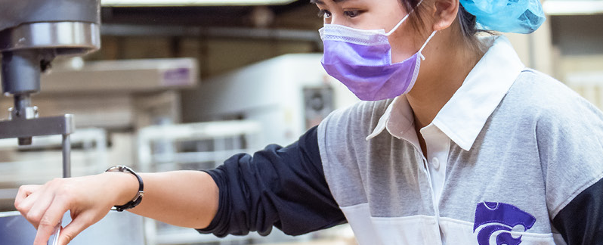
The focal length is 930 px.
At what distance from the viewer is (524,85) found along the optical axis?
123cm

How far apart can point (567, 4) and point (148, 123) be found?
4141mm

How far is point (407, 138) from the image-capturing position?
131 centimetres

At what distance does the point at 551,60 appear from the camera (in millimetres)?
3846

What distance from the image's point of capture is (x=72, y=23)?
1253mm

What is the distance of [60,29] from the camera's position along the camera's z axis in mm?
1241

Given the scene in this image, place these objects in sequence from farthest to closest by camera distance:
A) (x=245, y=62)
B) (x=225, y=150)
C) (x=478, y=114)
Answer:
(x=245, y=62) → (x=225, y=150) → (x=478, y=114)

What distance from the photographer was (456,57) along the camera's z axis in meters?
1.28

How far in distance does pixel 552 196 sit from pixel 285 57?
5.88 meters

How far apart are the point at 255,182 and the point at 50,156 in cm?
501

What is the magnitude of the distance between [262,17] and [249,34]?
29 centimetres

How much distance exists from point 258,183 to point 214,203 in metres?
0.08

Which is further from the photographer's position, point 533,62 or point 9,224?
point 533,62

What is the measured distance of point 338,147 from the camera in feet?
4.74

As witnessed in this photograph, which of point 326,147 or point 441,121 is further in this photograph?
point 326,147

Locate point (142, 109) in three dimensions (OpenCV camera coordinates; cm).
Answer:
(-118, -10, 686)

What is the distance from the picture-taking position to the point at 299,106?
6.90m

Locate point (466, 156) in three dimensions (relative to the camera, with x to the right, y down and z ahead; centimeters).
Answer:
(22, 5, 123)

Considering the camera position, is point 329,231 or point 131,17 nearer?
point 329,231

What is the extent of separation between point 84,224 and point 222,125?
17.5ft

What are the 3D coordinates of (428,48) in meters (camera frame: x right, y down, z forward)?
(0.17, -0.10, 1.25)

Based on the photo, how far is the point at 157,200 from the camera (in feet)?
4.38

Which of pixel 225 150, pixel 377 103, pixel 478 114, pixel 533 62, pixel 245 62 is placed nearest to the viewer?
pixel 478 114
